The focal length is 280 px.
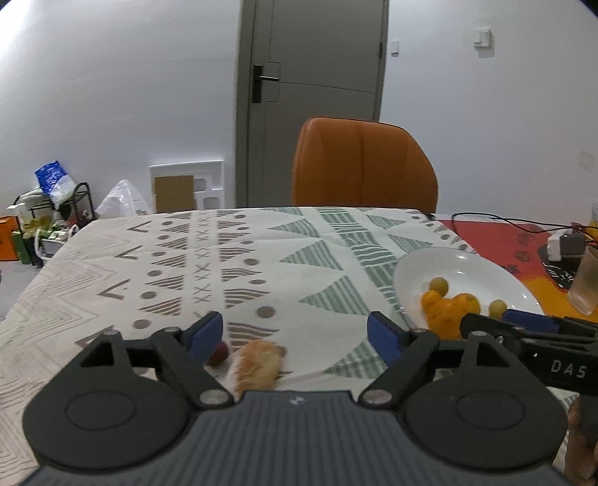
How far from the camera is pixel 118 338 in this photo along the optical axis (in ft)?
0.265

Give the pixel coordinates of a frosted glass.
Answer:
(585, 284)

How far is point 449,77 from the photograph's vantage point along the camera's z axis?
0.937 metres

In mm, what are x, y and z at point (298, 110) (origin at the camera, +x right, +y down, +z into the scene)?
(7, -825, 1502)

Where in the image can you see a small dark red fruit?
(220, 351)

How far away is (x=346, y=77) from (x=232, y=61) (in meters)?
0.685

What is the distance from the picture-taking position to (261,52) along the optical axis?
127.8cm

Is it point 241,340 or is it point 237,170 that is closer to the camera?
point 241,340

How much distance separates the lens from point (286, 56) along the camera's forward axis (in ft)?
4.330

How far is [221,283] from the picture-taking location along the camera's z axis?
303 millimetres

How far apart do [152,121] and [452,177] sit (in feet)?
5.324

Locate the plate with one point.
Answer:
(449, 262)

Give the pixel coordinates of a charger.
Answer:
(564, 244)

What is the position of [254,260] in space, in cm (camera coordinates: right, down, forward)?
(-5.4, 1.3, 35.6)

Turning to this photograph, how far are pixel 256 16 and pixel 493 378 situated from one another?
1.769 m

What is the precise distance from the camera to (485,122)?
31.91 inches

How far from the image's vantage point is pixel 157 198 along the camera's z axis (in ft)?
4.997

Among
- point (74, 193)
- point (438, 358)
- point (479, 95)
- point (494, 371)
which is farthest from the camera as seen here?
point (74, 193)

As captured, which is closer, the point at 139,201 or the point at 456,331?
the point at 456,331

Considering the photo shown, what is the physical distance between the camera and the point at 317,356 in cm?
23.5

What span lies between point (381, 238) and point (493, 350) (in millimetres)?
367

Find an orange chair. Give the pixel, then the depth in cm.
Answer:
[363,165], 78.6 cm
